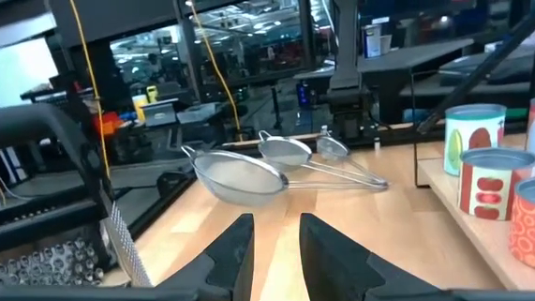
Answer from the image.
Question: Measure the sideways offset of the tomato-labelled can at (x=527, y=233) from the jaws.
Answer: right: 21.5 cm

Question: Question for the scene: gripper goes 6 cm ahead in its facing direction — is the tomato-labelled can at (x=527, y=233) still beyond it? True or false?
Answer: true

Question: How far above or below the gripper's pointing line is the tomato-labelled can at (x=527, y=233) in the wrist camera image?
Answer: down: 7.4 cm

